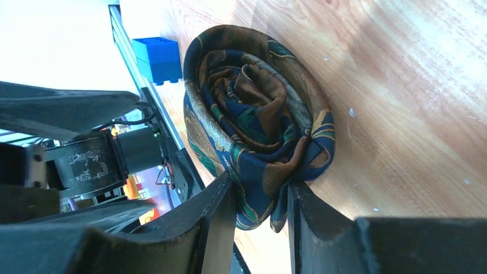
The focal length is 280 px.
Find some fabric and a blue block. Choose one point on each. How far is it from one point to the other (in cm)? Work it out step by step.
Fabric: pixel (259, 121), depth ≈ 12.6 cm
Blue block: pixel (156, 49), depth ≈ 27.8 cm
Difference across the image ≈ 13.9 cm
Depth difference = 27.8 − 12.6 = 15.2 cm
Distance = √(difference across the image² + depth difference²) = √(13.9² + 15.2²) = 20.6 cm
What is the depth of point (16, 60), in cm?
52.0
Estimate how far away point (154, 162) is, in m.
0.420
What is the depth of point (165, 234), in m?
0.067
